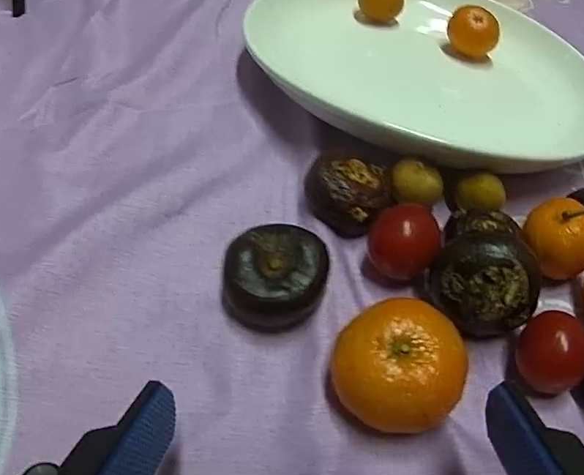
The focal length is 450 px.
Q: How far away from the viewer does pixel [427, 184] sit? (in centimetres) No need to be exact. Number only.
A: 20
Q: Pixel [407, 338] — depth? (in centimetres) No need to be exact. Number only.
A: 13
Q: How far is pixel [149, 130] from me, looking through this camera? (in centimetres) No need to be exact. Number only.
A: 24
Q: Pick the farther one: pixel [75, 395] or pixel [105, 241].
A: pixel [105, 241]
